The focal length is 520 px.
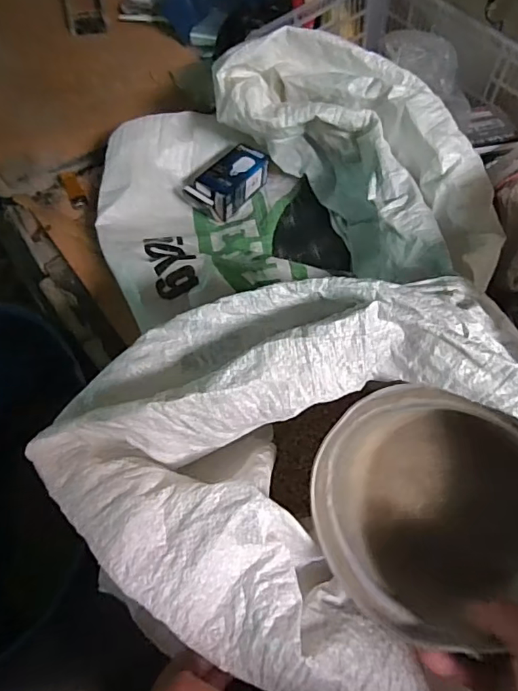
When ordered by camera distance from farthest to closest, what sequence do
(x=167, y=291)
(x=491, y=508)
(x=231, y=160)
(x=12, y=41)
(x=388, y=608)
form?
(x=12, y=41) > (x=231, y=160) > (x=167, y=291) > (x=491, y=508) > (x=388, y=608)

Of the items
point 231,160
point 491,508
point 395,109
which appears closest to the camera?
point 491,508

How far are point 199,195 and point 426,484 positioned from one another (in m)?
0.498

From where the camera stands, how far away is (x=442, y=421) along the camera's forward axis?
423 mm

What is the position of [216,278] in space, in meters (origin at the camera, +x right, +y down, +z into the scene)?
(-0.050, -0.081, 0.617)

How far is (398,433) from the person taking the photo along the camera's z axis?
0.434m

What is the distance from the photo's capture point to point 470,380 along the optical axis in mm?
335

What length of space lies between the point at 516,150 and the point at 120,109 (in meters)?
0.746

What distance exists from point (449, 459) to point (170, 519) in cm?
22.2

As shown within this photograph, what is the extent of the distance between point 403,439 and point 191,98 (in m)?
0.842

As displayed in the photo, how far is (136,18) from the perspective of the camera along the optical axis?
115.9 cm

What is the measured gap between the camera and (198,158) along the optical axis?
79.0 cm

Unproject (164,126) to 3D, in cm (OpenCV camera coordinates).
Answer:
(-14.2, -33.1, 76.2)

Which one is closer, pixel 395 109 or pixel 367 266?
pixel 395 109

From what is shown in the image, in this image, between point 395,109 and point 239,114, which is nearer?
point 395,109

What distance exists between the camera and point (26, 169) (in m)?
0.905

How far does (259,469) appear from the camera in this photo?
1.324 feet

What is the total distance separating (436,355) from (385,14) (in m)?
0.744

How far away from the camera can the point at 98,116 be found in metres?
0.994

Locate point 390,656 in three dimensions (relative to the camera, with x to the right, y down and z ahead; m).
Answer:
(0.092, 0.213, 0.371)

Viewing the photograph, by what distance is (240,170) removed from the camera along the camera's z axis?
2.392 ft

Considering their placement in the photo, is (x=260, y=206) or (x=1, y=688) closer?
(x=260, y=206)

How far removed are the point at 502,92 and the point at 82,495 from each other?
773 mm
